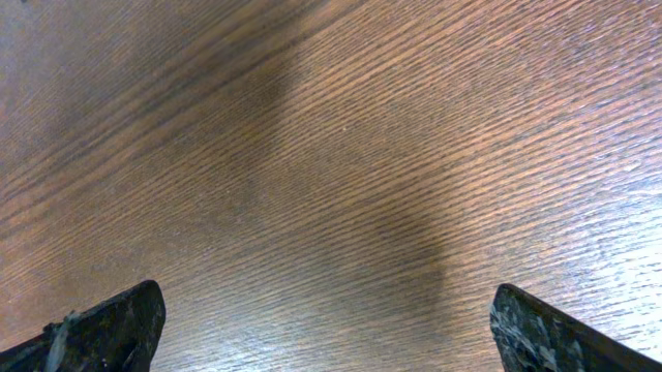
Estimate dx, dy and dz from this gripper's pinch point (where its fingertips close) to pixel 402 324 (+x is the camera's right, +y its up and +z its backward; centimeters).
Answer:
(3.0, -2.0, -3.6)

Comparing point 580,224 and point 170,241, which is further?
point 170,241

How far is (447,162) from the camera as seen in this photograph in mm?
123

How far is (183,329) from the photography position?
0.17 m

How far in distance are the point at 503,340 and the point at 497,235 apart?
0.128ft

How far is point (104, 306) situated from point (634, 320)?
0.494 ft

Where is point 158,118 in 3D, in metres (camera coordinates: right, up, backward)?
(-0.087, 0.034, -0.172)

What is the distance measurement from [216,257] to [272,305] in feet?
0.12

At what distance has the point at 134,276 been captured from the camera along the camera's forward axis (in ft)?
0.60

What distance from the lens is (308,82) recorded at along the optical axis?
141mm

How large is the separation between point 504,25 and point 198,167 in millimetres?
142

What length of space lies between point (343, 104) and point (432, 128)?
0.119ft

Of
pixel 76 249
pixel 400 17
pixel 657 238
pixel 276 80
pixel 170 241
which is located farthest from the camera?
pixel 76 249

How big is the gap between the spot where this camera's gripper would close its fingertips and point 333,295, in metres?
0.05

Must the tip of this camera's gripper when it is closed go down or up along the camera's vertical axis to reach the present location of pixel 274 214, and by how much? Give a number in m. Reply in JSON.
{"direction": "up", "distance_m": 0.022}

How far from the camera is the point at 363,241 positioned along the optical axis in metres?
0.14

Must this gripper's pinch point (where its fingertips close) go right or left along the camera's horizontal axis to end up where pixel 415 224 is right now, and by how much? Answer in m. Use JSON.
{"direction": "right", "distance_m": 0.033}

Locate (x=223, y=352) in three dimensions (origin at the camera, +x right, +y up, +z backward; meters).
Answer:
(-0.051, -0.083, -0.164)

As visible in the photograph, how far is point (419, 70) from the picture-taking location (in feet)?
0.41

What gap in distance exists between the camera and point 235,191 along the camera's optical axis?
0.515 feet

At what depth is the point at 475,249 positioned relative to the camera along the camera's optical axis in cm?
12.1

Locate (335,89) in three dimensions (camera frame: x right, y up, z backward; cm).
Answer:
(0.3, 3.9, -13.7)

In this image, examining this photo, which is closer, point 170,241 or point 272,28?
point 272,28

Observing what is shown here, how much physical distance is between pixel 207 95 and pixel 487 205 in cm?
13.2

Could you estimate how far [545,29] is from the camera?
110 mm

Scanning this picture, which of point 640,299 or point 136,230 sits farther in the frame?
point 136,230

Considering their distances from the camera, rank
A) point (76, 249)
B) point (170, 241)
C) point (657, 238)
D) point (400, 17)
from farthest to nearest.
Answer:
point (76, 249) → point (170, 241) → point (400, 17) → point (657, 238)
